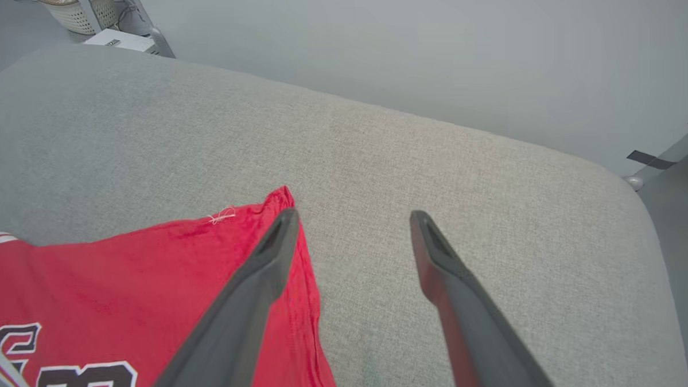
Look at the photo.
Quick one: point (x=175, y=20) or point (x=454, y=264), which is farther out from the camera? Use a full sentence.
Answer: Given point (x=454, y=264) and point (x=175, y=20), the farther one from the lens is point (x=175, y=20).
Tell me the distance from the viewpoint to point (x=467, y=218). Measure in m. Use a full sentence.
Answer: The depth of point (x=467, y=218) is 0.305 meters.
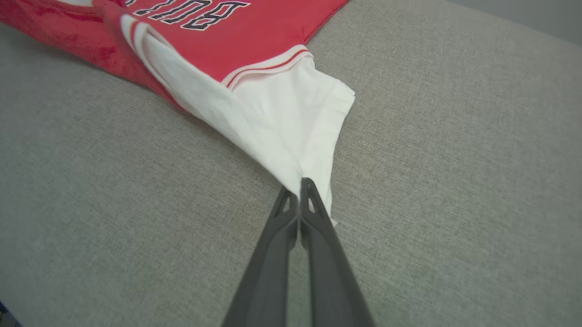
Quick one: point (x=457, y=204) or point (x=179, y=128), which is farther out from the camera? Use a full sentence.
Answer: Given point (x=179, y=128) and point (x=457, y=204), the farther one from the lens is point (x=179, y=128).
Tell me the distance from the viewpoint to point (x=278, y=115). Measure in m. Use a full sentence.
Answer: The depth of point (x=278, y=115) is 0.148 meters.
